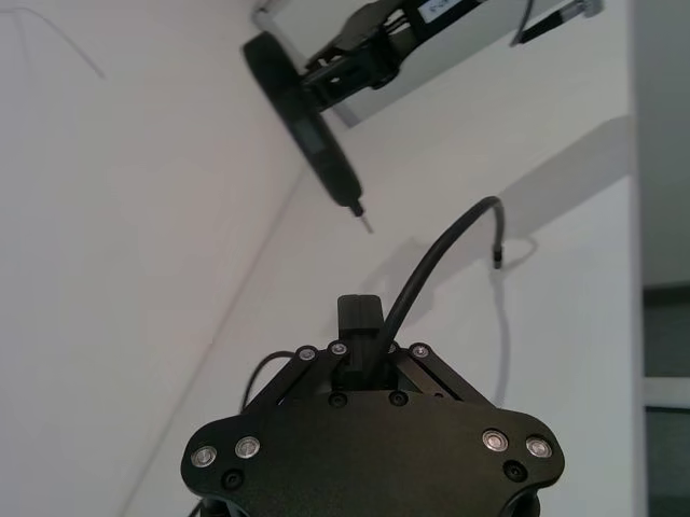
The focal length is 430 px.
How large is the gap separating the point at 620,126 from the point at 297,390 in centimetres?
36.8

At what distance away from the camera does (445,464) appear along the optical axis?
101 mm

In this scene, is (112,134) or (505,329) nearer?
(505,329)

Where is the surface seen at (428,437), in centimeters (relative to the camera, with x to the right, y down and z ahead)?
(2.1, 4.5, 10.7)

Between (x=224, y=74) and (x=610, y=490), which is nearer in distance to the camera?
(x=610, y=490)

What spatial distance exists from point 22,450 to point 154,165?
1.179ft

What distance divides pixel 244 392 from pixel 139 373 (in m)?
0.15

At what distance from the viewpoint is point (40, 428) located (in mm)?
414

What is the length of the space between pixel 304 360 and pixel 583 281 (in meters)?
0.22

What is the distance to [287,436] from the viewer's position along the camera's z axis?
4.24 inches

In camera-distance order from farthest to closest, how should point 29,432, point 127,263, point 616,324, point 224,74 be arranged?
point 224,74
point 127,263
point 29,432
point 616,324

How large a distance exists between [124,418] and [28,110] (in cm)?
36.0

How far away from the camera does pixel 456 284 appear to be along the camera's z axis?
1.190ft

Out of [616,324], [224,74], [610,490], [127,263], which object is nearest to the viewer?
[610,490]

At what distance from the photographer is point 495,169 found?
439mm

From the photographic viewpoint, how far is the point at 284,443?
10.6 cm

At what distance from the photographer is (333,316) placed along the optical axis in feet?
1.45

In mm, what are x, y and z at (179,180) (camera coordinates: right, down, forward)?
(-233, -113, 600)

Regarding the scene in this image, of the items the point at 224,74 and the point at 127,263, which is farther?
the point at 224,74

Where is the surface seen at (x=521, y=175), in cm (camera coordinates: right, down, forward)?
(17.0, -8.2, 40.5)

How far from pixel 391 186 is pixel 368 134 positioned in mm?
249

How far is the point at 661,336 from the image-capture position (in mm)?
895

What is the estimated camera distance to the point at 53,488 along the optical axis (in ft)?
1.34
